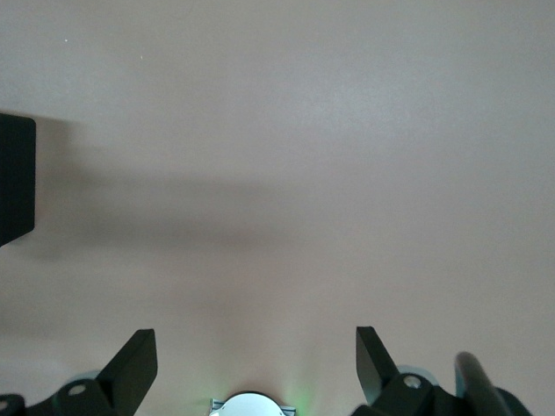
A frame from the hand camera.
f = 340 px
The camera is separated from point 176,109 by 61.7 cm.
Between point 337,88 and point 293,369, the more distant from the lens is point 293,369.
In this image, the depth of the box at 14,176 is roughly 59.3 cm.
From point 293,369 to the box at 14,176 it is 64.8 cm.
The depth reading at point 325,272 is 66.7 cm.
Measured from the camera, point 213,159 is 63.2 cm away.
